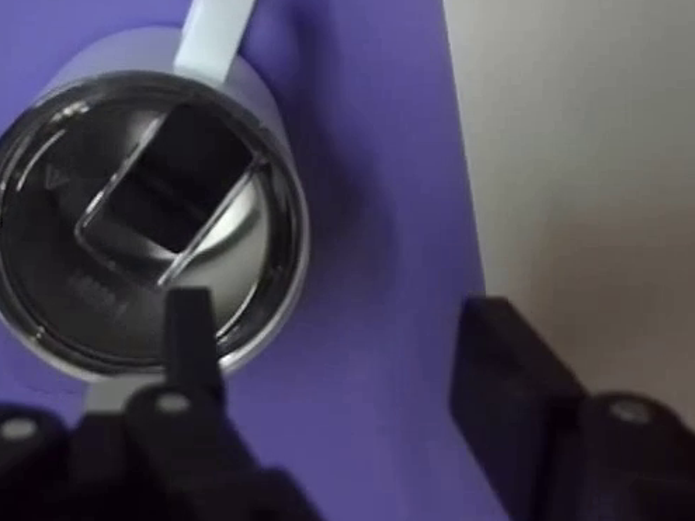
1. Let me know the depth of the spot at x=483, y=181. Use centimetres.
The spot at x=483, y=181 sits 37.0 centimetres from the camera.
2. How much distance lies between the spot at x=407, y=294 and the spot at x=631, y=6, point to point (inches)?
The distance separating the spot at x=407, y=294 and the spot at x=631, y=6 is roughly 4.7 inches.
